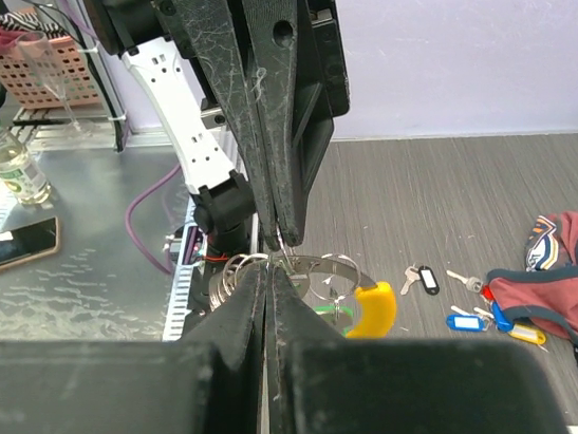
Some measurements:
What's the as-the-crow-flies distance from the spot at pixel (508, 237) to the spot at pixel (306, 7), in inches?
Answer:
24.4
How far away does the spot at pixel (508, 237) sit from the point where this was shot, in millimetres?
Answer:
670
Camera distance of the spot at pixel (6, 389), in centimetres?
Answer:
3.1
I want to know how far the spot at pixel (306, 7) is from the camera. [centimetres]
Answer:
16.6
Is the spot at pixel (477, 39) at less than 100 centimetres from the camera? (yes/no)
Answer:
yes
